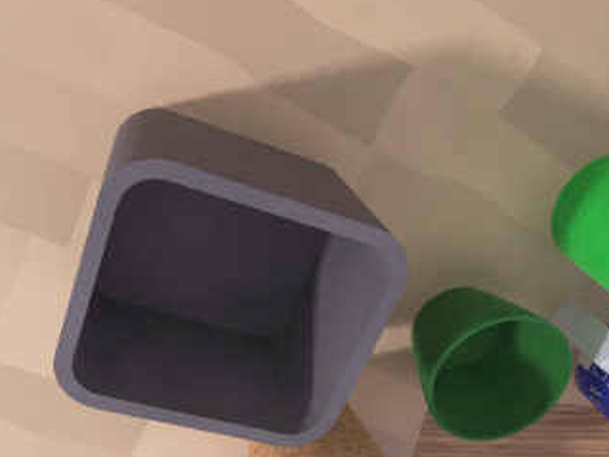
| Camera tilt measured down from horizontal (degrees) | 66 |
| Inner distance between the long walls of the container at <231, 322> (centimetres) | 10.5 |
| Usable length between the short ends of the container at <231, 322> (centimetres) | 12.3 |
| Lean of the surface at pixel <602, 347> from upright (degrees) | 1 |
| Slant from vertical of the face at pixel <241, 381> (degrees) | 0 |
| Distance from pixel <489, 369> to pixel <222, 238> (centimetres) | 20.4 |
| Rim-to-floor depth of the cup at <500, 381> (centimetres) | 5.7 |
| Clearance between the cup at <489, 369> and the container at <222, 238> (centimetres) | 6.4 |
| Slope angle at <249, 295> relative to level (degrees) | 0 |
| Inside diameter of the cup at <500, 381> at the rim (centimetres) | 8.2 |
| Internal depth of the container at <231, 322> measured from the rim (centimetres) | 9.5 |
